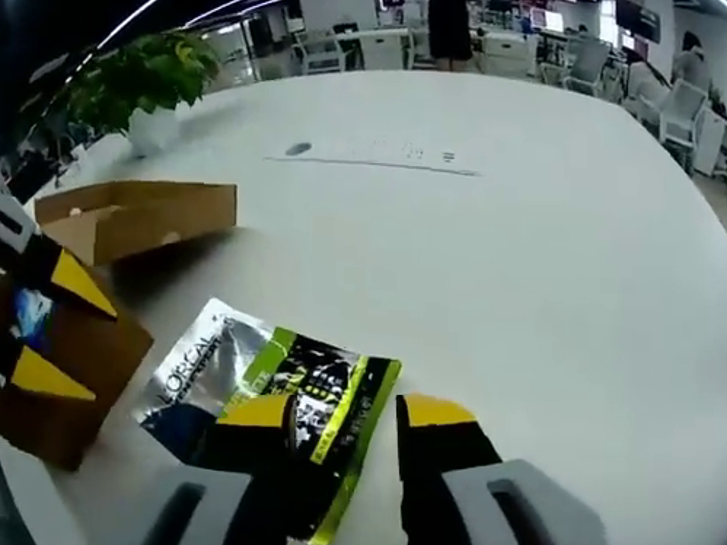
direct distance pixel (273, 177)–pixel (439, 63) (mm): 2449
direct distance pixel (519, 347)–pixel (580, 244) (mm): 133
direct distance pixel (346, 147)–pixel (267, 418) (mm): 381
lens-to-pixel (580, 244) distance (mm): 229
camera-to-pixel (346, 147) distance (mm): 398
pixel (273, 177) range from camera (mm): 366
distance from camera to pixel (427, 85) (mm): 613
